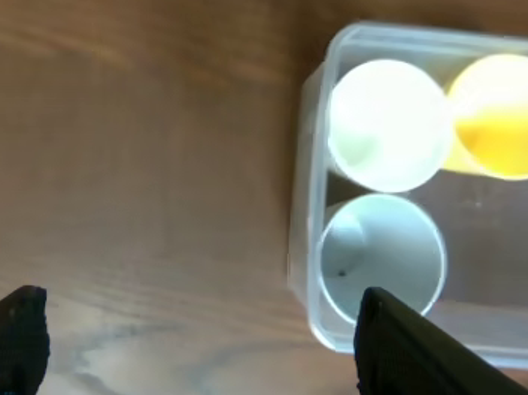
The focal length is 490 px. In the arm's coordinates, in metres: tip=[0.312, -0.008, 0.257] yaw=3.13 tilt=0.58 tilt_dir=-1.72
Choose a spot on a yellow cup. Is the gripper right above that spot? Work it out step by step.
Yellow cup: at (513, 104)
Spot straight below the gripper: (161, 227)
Gap right in the image ≈ 0.222 m
Gap up in the image ≈ 0.083 m
Image right, in the arm's axes = (cos(yaw), sin(yaw)) = (cos(3.13), sin(3.13)) = (-1.000, 0.012)
Image up, in the arm's axes = (-sin(yaw), cos(yaw)) = (-0.012, -1.000)
Move = gap right × image right + gap up × image up = 0.222 × (-1.000, 0.012) + 0.083 × (-0.012, -1.000) = (-0.223, -0.080) m
Goal = tip + move = (0.312, -0.008) + (-0.223, -0.080) = (0.089, -0.088) m
Length of the move = √((-0.223)² + (-0.080)²) = 0.237 m
Lined up (within 0.02 m)? 0.237 ≥ 0.02, so no
